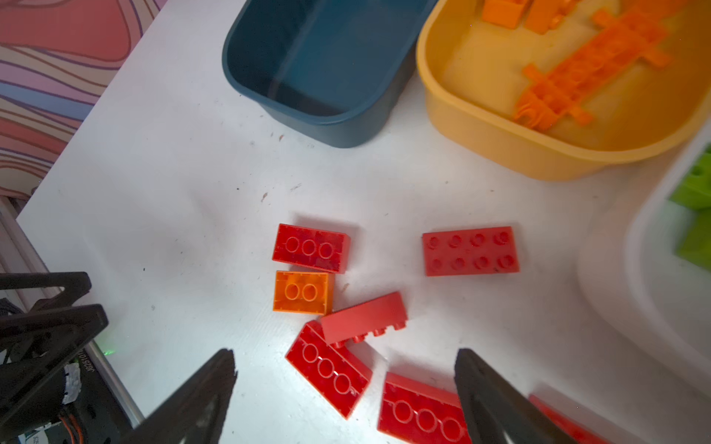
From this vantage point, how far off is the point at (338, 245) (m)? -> 0.209m
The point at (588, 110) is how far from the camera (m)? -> 0.198m
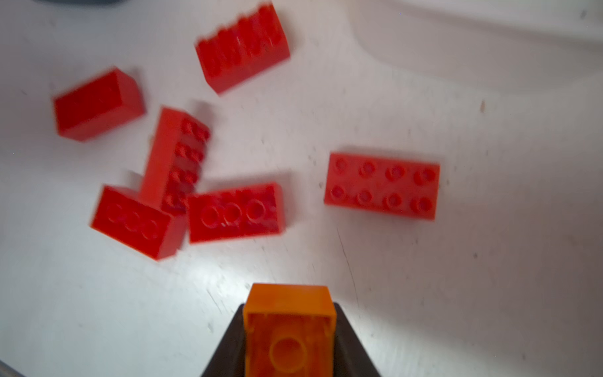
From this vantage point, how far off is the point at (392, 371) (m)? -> 0.148m
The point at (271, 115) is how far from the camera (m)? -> 0.169m
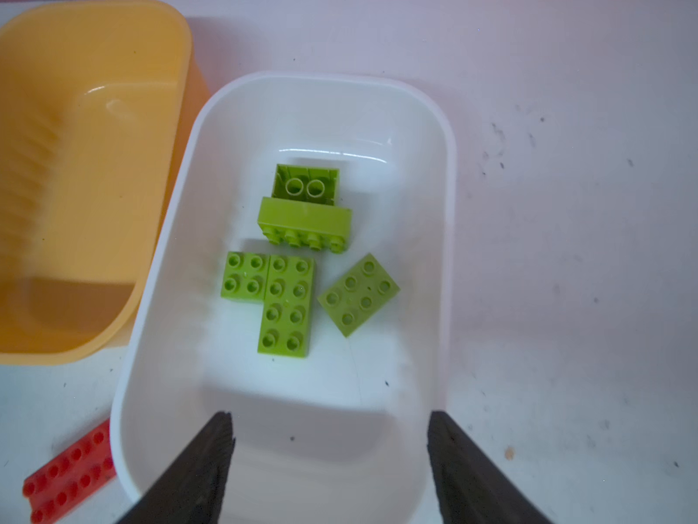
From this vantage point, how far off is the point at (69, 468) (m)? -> 0.174m
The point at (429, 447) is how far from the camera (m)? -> 0.097m
